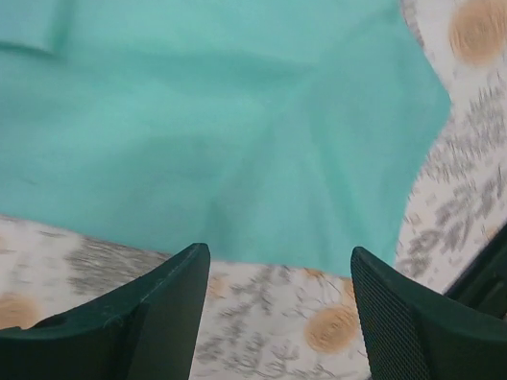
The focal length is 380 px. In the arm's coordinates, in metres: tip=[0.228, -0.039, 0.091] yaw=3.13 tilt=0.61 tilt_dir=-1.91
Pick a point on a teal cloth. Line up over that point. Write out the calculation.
Teal cloth: pixel (254, 115)
Spot straight below the gripper: (248, 197)
Error right in the image ≈ 0.004 m
Error up in the image ≈ 0.048 m
Image right, in the arm's axes = (cos(yaw), sin(yaw)) = (cos(3.13), sin(3.13)) = (-1.000, 0.012)
Image up, in the arm's axes = (-sin(yaw), cos(yaw)) = (-0.012, -1.000)
Move = error right × image right + error up × image up = 0.004 × (-1.000, 0.012) + 0.048 × (-0.012, -1.000) = (-0.005, -0.048) m
New position = tip + move = (0.228, -0.039) + (-0.005, -0.048) = (0.223, -0.087) m
Length of the move = √((-0.005)² + (-0.048)²) = 0.048 m
Lined up to begin with (within 0.02 m)? 0.048 ≥ 0.02, so no
